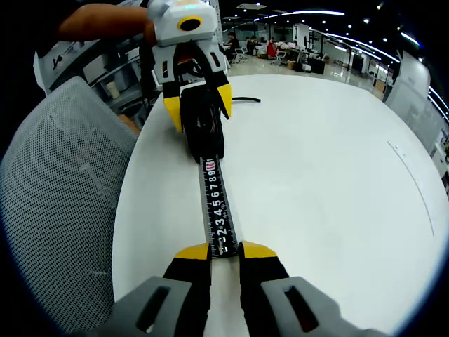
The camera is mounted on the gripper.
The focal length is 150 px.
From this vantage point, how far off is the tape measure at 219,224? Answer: 12.3 centimeters
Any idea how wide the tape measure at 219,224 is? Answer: 2.4 centimeters
